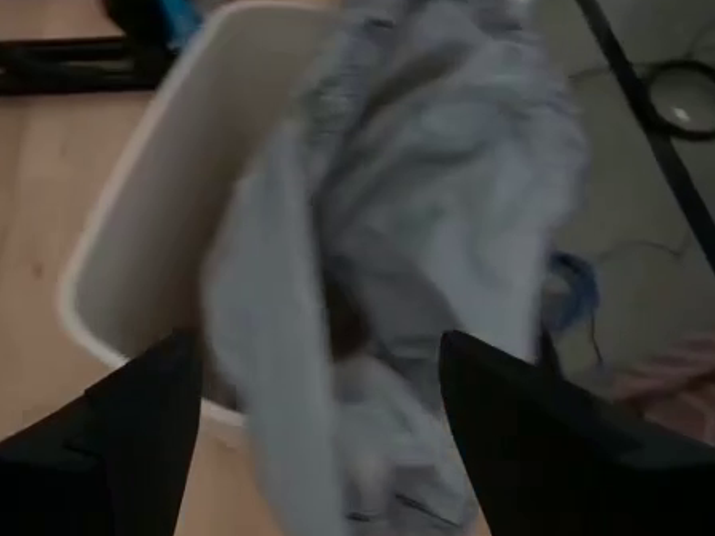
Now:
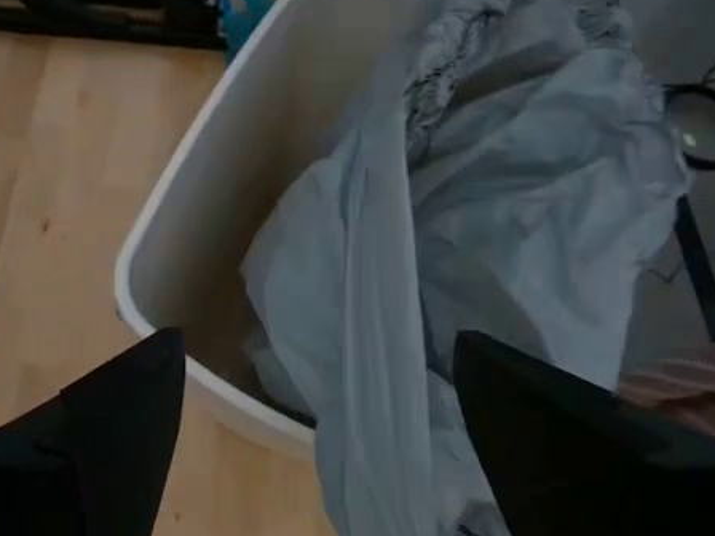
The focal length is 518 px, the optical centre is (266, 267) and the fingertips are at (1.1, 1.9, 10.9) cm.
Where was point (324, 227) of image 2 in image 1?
[247, 232]
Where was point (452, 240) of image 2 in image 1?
[381, 231]
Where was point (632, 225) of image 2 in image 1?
[535, 197]
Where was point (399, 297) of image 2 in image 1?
[297, 290]
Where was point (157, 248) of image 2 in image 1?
[104, 271]
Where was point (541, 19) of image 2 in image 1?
[437, 22]
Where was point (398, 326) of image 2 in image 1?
[301, 310]
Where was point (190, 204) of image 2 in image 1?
[135, 230]
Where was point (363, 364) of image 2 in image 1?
[275, 351]
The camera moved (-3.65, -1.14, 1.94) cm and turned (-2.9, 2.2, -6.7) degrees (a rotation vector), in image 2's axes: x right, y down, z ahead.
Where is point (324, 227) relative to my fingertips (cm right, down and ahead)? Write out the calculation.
Same point in image 1: (247, 232)
Lens distortion: small
Corrected for the turn = (247, 232) rotated by (2.9, -2.2, 6.7) degrees = (233, 202)
Parallax in x = 233 − 324 = -91 px
Pixels from centre = 233 − 266 = -33 px
Depth = (focal length × move right − pixels from centre × move ahead) / parallax = (518 × (-3.65) − (-33) × 1.94) / (-91) = (-1890.7 − (-64.02)) / (-91) = -1826.68 / (-91) = 20.1 cm
Right of the camera = (x − centre x) × depth / focal length = (324 − 266) × 20.1 / 518 = 2.3 cm
Down from the camera = (y − centre y) × depth / focal length = (227 − 267) × 20.1 / 518 = -1.6 cm
Offset = (right, down, depth) − fingertips = (2.3, -1.6, 20.1) − (1.1, 1.9, 10.9) = (1.2, -3.5, 9.2) cm
Between the fingers? no
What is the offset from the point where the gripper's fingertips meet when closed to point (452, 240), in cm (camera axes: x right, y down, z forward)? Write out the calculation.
Same point in image 1: (381, 231)
Lens distortion: small
Corrected for the turn = (381, 231) rotated by (2.9, -2.2, 6.7) degrees = (366, 217)
Parallax in x = 366 − 452 = -86 px
Pixels from centre = 366 − 266 = 100 px
Depth = (focal length × move right − pixels from centre × move ahead) / parallax = (518 × (-3.65) − 100 × 1.94) / (-86) = (-1890.7 − 194) / (-86) = -2084.7 / (-86) = 24.2 cm
Right of the camera = (x − centre x) × depth / focal length = (452 − 266) × 24.2 / 518 = 8.7 cm
Down from the camera = (y − centre y) × depth / focal length = (240 − 267) × 24.2 / 518 = -1.3 cm
Offset = (right, down, depth) − fingertips = (8.7, -1.3, 24.2) − (1.1, 1.9, 10.9) = (7.6, -3.2, 13.3) cm
Between the fingers? no
